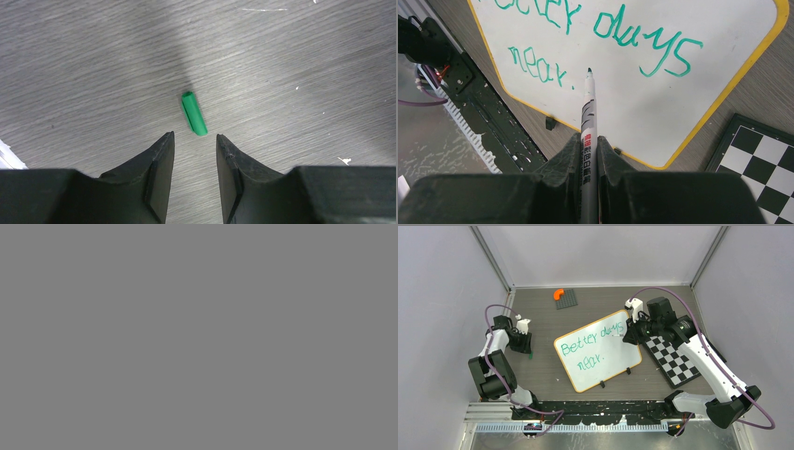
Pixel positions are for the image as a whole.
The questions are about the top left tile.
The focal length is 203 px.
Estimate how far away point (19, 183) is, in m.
0.03
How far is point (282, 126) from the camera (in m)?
0.20
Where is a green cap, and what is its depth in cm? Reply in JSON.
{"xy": [194, 113], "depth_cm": 17.7}
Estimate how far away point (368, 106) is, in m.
0.21
